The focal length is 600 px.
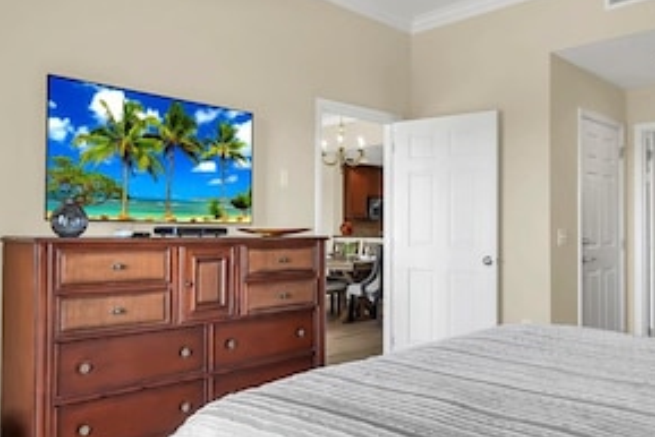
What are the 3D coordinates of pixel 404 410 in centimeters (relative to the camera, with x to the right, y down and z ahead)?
(17, 43, 134)

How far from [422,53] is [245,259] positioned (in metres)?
2.76

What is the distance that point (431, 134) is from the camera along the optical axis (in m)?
4.64

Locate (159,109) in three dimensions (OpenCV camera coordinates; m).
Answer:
(-0.92, -0.59, 3.29)

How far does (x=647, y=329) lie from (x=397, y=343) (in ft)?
7.34

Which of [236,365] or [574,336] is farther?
[236,365]

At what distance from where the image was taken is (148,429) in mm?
2648

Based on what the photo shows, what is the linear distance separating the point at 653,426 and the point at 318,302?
229cm

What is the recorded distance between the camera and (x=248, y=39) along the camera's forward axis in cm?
381

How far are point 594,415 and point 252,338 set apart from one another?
2009mm

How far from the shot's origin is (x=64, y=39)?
117 inches

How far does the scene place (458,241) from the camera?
445cm

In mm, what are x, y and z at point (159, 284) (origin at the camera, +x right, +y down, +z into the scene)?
(-752, 294, 2689)

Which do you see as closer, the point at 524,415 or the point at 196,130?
the point at 524,415

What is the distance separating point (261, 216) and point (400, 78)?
1886 mm

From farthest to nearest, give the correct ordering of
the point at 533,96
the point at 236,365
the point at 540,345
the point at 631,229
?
1. the point at 631,229
2. the point at 533,96
3. the point at 236,365
4. the point at 540,345

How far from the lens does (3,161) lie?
2.75 metres

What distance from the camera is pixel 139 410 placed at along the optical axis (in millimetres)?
2627

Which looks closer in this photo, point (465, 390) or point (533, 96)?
point (465, 390)

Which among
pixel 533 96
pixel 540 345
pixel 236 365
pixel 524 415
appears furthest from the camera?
pixel 533 96

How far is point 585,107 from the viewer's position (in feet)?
15.4

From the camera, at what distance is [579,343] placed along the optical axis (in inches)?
83.2

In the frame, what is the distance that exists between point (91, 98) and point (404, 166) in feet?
8.22
